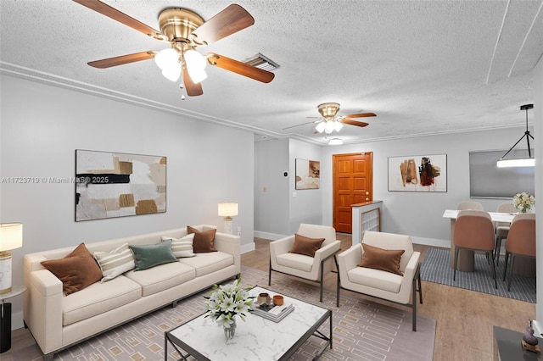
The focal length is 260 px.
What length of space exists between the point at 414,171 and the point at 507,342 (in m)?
5.03

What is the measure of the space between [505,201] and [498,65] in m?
3.98

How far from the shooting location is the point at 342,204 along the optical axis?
732 cm

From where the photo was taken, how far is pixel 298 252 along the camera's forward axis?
3719 mm

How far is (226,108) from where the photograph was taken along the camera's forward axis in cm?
394

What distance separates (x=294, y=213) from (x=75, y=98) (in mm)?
4757

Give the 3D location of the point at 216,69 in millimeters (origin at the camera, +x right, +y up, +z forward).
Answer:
(-537, 1096, 2596)

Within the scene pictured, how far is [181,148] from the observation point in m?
4.30

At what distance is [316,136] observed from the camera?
6387 millimetres

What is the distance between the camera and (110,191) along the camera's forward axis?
3414 mm

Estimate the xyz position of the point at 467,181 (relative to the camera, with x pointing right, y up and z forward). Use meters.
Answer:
(4.11, -0.03, 5.56)

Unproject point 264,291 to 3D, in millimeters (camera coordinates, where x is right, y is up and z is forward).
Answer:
(-75, -1153, 2754)

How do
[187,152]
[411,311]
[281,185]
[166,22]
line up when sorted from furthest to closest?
[281,185] > [187,152] > [411,311] > [166,22]

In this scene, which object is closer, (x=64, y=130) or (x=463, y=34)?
(x=463, y=34)

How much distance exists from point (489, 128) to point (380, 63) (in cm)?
434

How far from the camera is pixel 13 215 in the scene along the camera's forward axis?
271 centimetres

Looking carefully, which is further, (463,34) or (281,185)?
(281,185)

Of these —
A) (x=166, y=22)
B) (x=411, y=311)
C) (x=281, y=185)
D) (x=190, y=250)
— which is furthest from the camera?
(x=281, y=185)

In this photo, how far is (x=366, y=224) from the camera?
5598 mm

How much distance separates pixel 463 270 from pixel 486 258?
0.98 meters

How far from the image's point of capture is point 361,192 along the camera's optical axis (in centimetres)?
702

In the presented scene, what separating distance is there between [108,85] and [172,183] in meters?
1.64

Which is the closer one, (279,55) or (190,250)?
(279,55)
